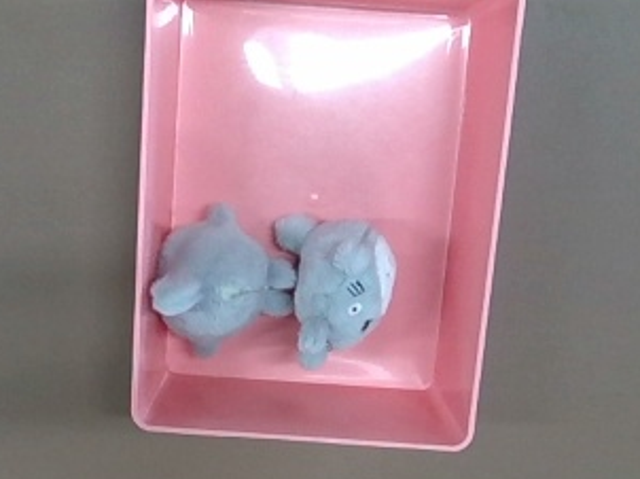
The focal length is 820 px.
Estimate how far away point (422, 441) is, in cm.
58.7
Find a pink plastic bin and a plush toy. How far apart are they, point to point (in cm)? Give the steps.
Pink plastic bin: at (325, 90), depth ≈ 62.7 cm
Plush toy: at (348, 268), depth ≈ 57.5 cm
Offset in the image plane ≈ 13.7 cm
Depth offset = 62.7 - 57.5 = 5.2 cm
Total distance = √(offset in the image plane² + depth offset²) = √(13.7² + 5.2²) = 14.7 cm
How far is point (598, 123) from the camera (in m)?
0.627
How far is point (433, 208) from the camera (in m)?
0.643
